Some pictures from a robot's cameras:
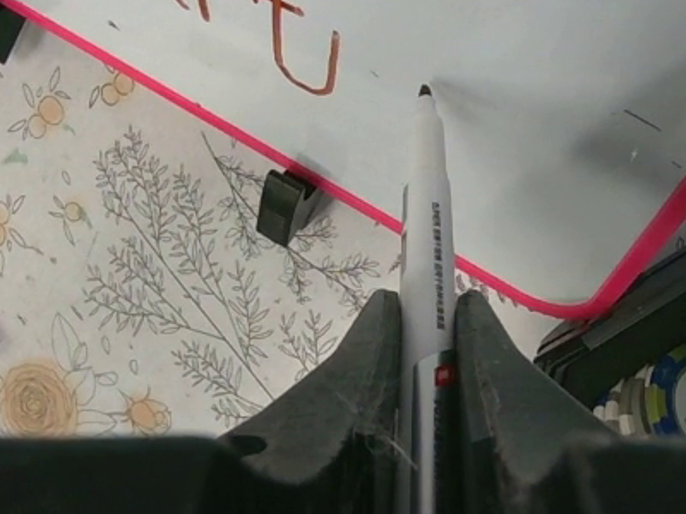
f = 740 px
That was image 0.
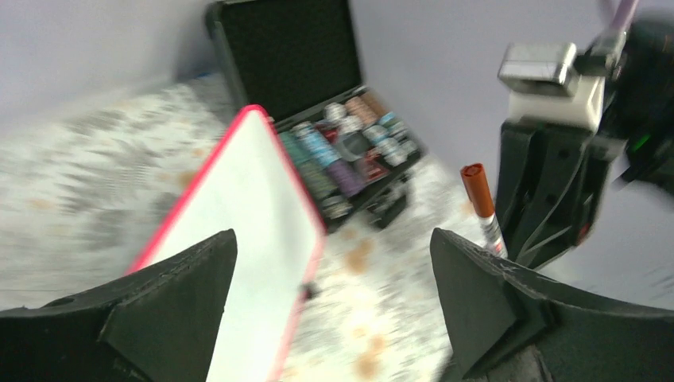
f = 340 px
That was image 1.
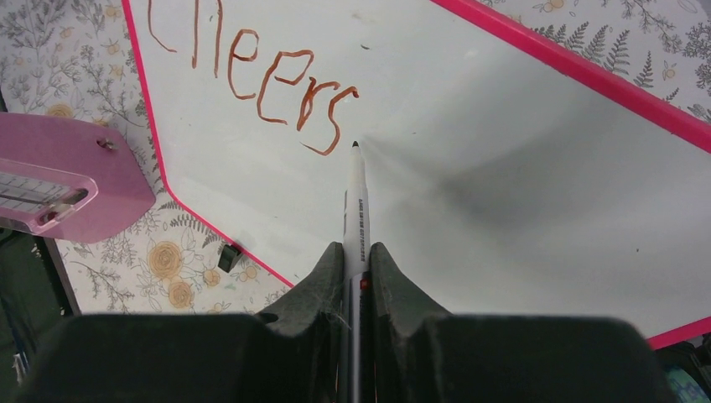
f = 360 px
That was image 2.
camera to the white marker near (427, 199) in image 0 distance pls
about 14.7 centimetres
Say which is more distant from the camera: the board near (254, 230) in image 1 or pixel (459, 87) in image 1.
pixel (459, 87) in image 1
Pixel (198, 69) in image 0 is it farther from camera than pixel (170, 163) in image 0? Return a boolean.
false
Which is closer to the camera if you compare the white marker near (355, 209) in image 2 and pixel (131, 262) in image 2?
the white marker near (355, 209) in image 2
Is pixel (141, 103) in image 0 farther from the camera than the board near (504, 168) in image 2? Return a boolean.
true
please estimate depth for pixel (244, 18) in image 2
about 19.3 centimetres
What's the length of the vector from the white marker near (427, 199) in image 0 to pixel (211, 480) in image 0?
about 11.3 centimetres
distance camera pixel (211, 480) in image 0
about 3.9 centimetres
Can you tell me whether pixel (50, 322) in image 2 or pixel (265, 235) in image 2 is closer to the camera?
pixel (265, 235) in image 2
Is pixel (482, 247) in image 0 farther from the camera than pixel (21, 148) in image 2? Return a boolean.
false
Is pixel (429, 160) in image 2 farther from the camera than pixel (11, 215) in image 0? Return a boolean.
false
